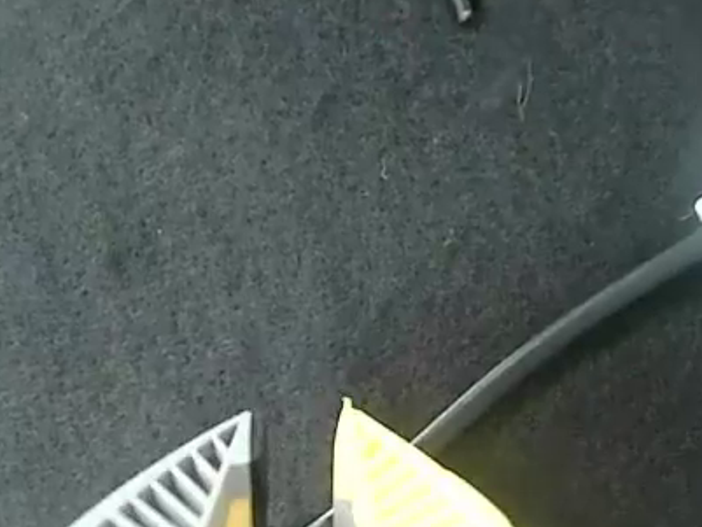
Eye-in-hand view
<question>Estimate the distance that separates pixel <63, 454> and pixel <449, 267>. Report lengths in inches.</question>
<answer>about 3.3 in</answer>
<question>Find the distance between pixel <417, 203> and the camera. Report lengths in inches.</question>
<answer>about 5.7 in</answer>
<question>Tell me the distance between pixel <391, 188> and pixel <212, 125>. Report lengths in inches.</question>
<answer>about 1.5 in</answer>
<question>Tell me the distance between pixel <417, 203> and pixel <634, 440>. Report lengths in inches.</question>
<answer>about 2.1 in</answer>
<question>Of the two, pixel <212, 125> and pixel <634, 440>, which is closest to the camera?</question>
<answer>pixel <634, 440></answer>
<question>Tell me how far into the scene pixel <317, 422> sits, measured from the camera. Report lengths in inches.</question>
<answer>about 5.6 in</answer>
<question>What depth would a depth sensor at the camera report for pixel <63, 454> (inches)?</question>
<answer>about 6.1 in</answer>
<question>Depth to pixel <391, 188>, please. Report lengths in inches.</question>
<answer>about 5.7 in</answer>
